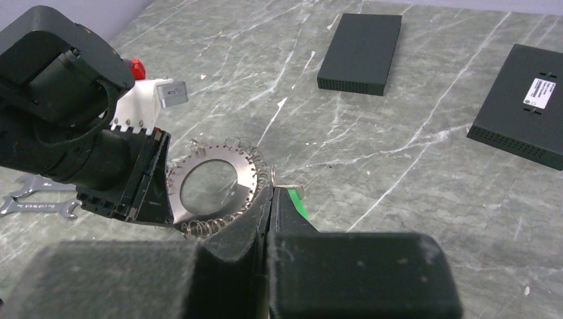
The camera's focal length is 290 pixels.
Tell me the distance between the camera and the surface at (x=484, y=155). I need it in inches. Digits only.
13.5
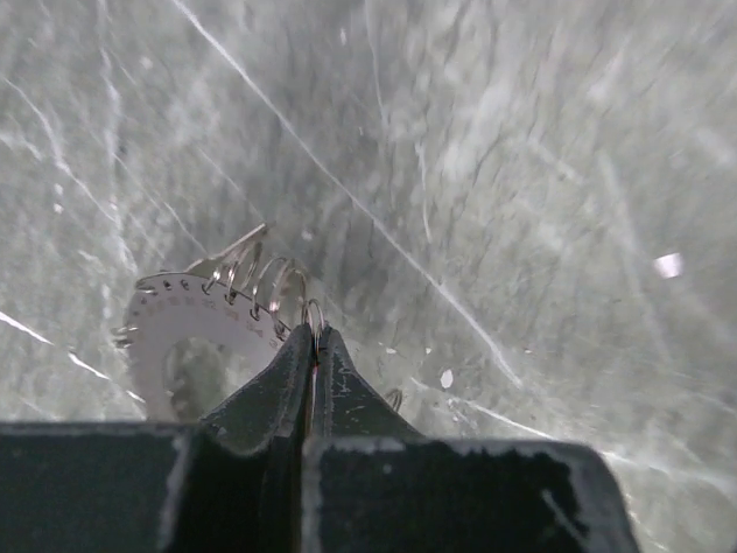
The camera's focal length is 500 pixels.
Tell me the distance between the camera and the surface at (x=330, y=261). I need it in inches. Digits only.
9.6
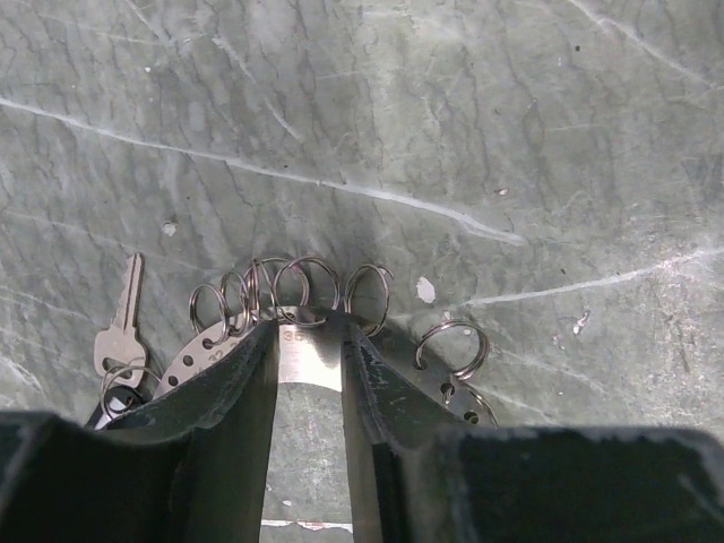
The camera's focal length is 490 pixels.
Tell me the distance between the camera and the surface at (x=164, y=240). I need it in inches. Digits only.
6.9
